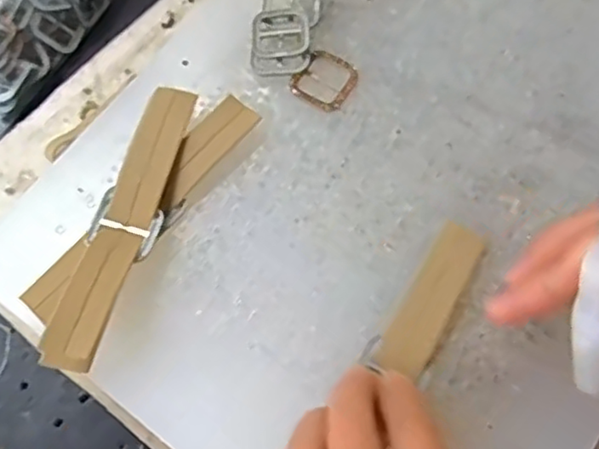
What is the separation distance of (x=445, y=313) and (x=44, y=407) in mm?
194

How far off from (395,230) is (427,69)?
84mm

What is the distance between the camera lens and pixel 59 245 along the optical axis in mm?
285

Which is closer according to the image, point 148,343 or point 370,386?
point 370,386

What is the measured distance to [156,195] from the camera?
0.28 metres

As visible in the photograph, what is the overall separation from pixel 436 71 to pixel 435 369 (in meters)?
0.14

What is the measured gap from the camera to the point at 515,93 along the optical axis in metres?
0.30

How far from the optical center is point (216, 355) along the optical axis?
264 mm

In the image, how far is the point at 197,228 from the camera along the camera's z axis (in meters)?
0.28

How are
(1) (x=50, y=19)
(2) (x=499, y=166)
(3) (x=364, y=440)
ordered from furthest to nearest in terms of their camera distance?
(1) (x=50, y=19) → (2) (x=499, y=166) → (3) (x=364, y=440)

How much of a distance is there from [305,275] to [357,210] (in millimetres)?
38

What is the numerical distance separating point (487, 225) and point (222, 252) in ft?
0.38

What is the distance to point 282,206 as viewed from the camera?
28.7 centimetres

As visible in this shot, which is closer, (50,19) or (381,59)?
(381,59)

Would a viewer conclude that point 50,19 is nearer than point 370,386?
No

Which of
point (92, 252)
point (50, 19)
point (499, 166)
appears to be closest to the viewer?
point (92, 252)

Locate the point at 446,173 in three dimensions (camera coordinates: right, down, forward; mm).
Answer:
(67, -23, 290)

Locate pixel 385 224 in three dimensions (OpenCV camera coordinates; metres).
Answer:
(0.038, 0.000, 0.283)

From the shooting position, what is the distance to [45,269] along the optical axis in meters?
0.28

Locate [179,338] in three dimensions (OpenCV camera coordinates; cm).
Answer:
(-5.0, 4.8, 26.7)

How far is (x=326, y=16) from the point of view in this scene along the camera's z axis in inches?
12.64

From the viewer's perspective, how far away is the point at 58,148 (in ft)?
1.01

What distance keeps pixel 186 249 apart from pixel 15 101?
153 mm
